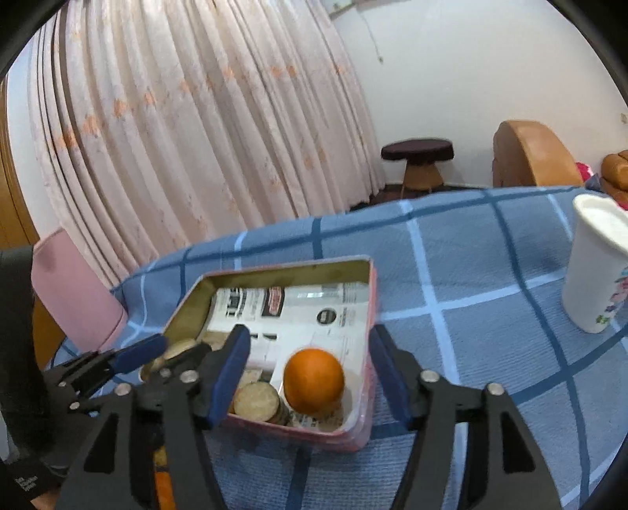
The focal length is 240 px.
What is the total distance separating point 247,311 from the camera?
263 millimetres

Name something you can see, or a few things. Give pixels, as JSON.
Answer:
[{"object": "white paper cup", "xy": [593, 275]}]

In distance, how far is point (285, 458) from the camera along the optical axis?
129mm

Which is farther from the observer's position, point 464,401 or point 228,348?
point 228,348

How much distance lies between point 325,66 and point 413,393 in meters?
2.239

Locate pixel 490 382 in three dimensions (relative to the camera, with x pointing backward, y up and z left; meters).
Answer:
(-0.120, -0.082, -0.132)

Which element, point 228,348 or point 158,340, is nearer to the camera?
point 228,348

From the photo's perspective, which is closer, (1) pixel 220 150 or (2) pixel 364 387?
(2) pixel 364 387

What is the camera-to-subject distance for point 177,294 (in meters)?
0.324

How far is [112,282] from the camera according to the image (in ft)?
2.461

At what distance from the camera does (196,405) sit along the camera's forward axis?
63 millimetres

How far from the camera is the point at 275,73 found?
1.185 metres

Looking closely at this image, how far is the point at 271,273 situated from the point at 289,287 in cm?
2.5

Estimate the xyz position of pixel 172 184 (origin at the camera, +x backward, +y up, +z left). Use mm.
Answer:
(-946, 391, 624)

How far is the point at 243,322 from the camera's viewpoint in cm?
25.5

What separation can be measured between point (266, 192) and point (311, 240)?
3.804 feet

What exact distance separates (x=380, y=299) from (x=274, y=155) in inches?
51.97

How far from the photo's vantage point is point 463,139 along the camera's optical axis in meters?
1.628
